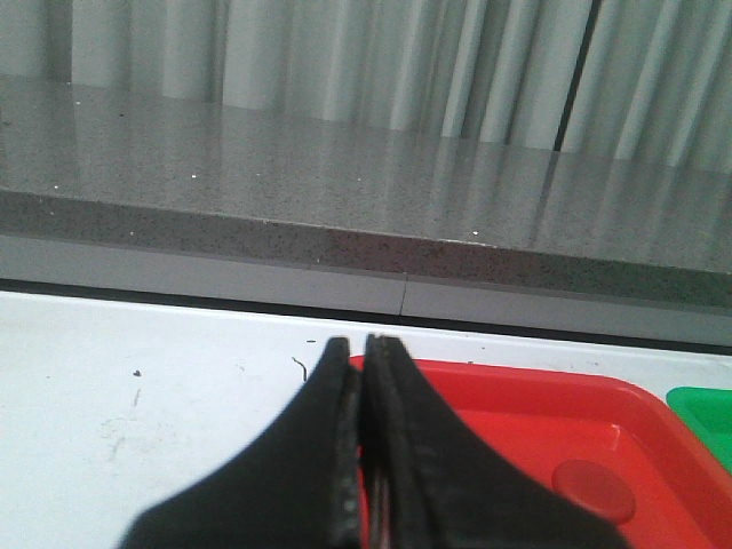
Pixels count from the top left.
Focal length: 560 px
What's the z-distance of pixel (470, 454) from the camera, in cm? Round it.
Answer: I'd say 8 cm.
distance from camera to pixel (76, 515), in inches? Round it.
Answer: I'd estimate 12 in.
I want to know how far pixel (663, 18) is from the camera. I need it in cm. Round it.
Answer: That's 113 cm.
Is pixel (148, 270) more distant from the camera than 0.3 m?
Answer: yes
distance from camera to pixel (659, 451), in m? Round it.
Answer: Pixel (659, 451) sits about 0.41 m away.
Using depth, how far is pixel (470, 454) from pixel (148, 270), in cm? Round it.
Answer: Straight line: 51 cm.
